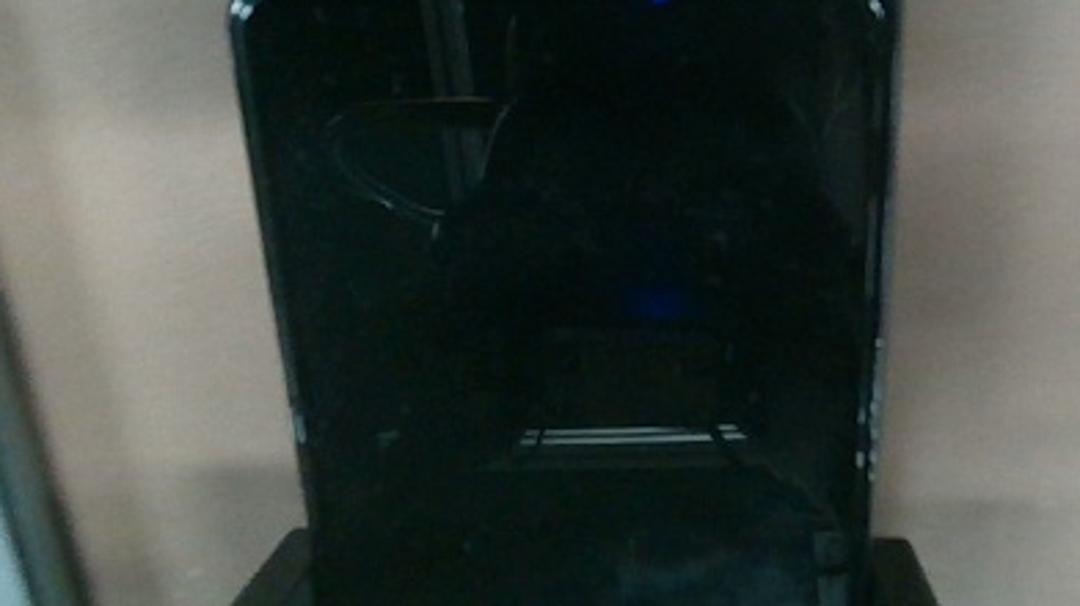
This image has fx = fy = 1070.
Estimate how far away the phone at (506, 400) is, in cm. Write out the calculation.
True size ≈ 6.9 cm
Edge pixels: (292, 405), (876, 394)
Size in pixels = sqrt((876 - 292)^2 + (405 - 394)^2) = 584 px
Distance = focal length * true size / size in pixels = 1070 * 6.9 / 584 = 12.6 cm
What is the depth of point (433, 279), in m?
0.119
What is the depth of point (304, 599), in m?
0.135
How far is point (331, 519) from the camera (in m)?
0.130
